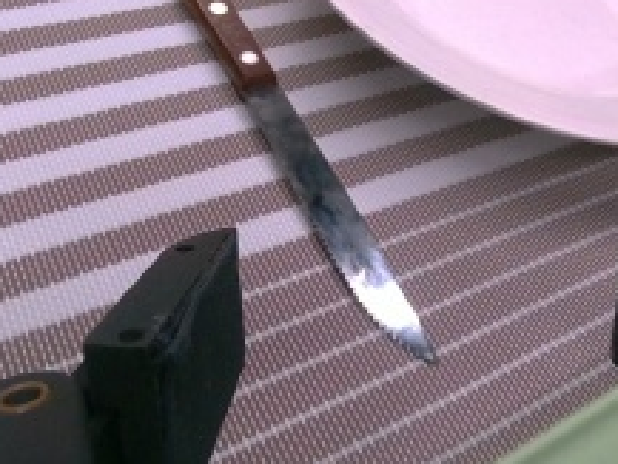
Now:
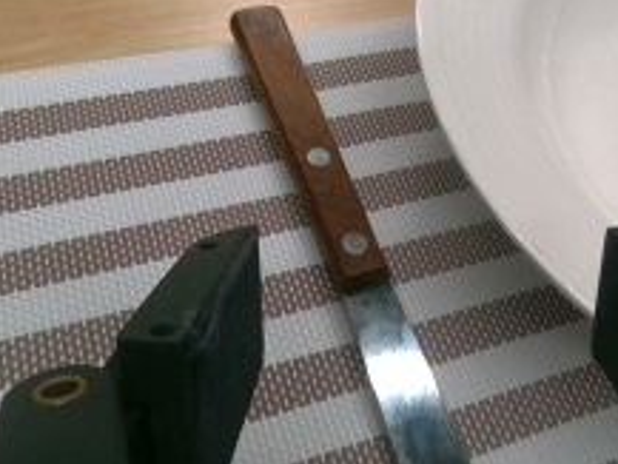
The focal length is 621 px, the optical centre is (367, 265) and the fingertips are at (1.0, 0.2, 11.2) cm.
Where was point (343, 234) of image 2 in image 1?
[241, 52]
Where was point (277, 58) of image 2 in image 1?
out of view
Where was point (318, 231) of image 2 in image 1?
[222, 57]
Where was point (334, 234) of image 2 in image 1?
[234, 53]
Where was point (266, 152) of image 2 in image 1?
[178, 17]
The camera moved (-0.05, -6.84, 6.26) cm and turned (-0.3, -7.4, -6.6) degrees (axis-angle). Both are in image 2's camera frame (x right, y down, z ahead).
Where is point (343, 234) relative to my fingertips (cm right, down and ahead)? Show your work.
In image 1: (241, 52)
Lens distortion: small
Without the rotation = (241, 52) rotated by (0.3, 7.4, 6.6) degrees = (347, 43)
Disparity in y = 43 − 234 = -191 px
Pixels from centre = 43 − 265 = -222 px
Depth = (focal length × move down − pixels from centre × move ahead) / disparity = (621 × (-6.84) − (-222) × 6.26) / (-191) = (-4247.64 − (-1389.72)) / (-191) = -2857.92 / (-191) = 15.0 cm
Right of the camera = (x − centre x) × depth / focal length = (343 − 367) × 15.0 / 621 = -0.6 cm
Down from the camera = (y − centre y) × depth / focal length = (234 − 265) × 15.0 / 621 = -0.7 cm
From the fingertips = (right, down, depth) − fingertips = (-0.6, -0.7, 15.0) − (1.0, 0.2, 11.2) = (-1.6, -0.9, 3.8) cm
Is that point where the fingertips would close? no
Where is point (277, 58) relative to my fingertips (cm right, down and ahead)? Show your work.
In image 1: out of view, so can't triangulate
Depth by eye ≈ 17.8 cm
Right of the camera = (x − centre x) × depth / focal length = (277 − 367) × 17.8 / 621 = -2.6 cm
Down from the camera = (y − centre y) × depth / focal length = (58 − 265) × 17.8 / 621 = -5.9 cm
From the fingertips = (right, down, depth) − fingertips = (-2.6, -5.9, 17.8) − (1.0, 0.2, 11.2) = (-3.6, -6.1, 6.6) cm
Is that point where the fingertips would close? no
